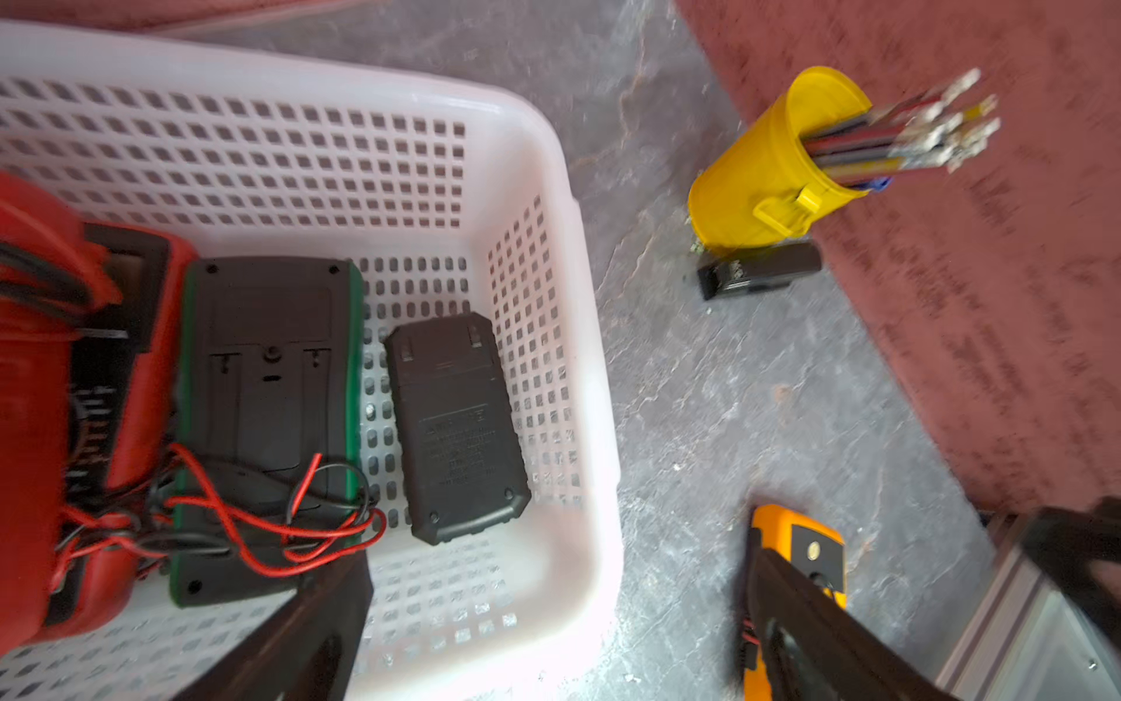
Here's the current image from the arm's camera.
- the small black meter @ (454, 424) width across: 6 centimetres
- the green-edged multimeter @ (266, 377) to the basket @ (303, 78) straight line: 14 centimetres
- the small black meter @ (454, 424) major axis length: 12 centimetres
